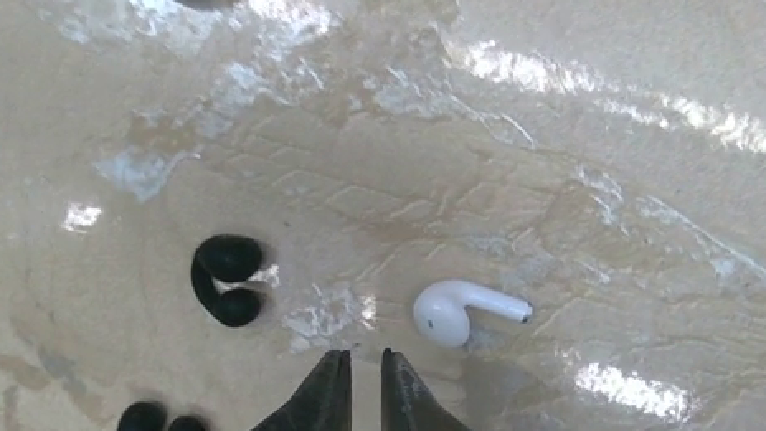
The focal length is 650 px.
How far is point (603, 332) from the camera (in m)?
0.18
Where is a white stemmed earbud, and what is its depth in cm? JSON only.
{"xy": [466, 311], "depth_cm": 18.4}
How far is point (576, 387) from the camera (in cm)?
18.3
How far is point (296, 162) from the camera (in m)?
0.18
